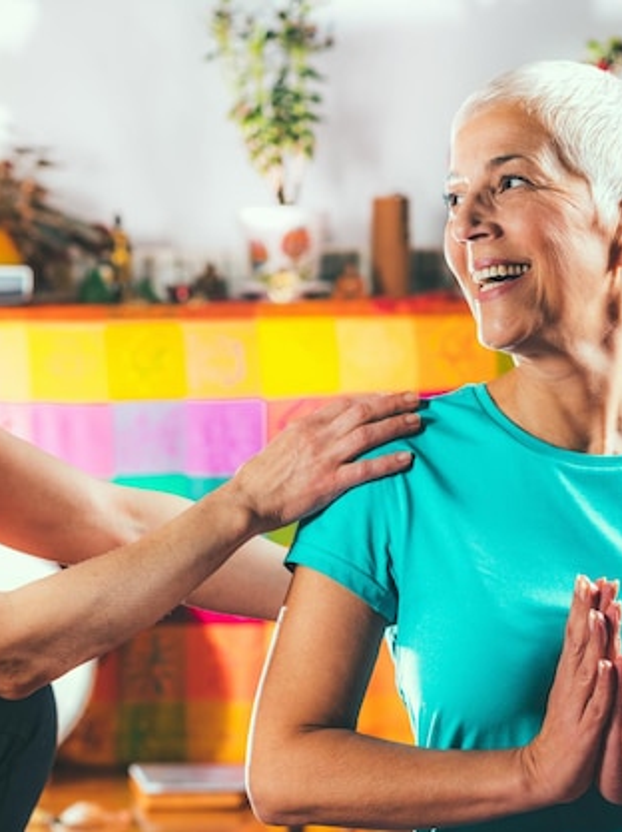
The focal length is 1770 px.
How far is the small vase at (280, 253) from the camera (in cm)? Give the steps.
Endpoints: (280, 205), (280, 302)
Actual span ~ 20.9 cm
Span in the image = 302 - 205 = 97 px
Distance from the camera = focal length * actual span / span in the image = 1770 * 20.9 / 97 = 381.4 cm
